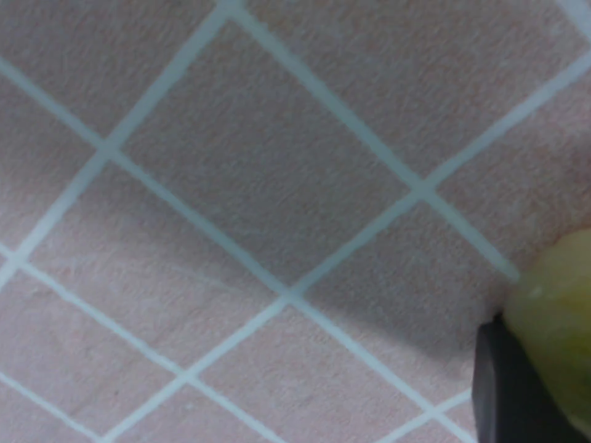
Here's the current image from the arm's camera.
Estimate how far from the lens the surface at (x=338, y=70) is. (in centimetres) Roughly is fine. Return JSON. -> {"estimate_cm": 10}
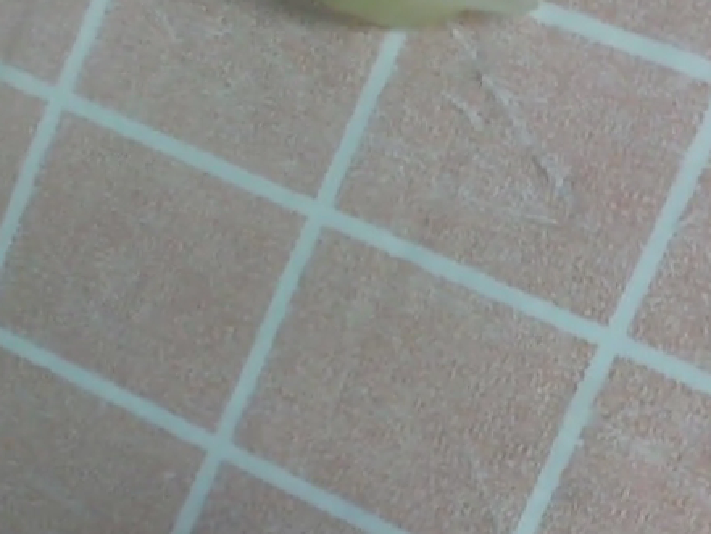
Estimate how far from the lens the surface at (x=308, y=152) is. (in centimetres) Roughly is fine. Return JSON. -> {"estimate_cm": 23}
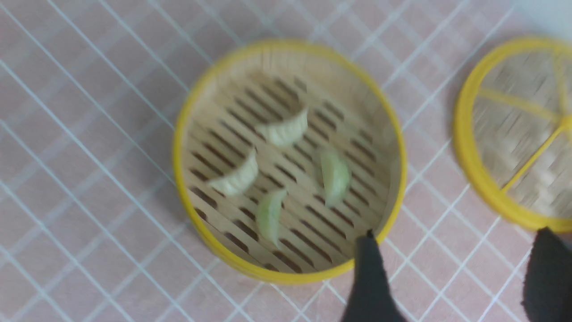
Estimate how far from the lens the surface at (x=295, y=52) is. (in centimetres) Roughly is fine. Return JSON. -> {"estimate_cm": 37}
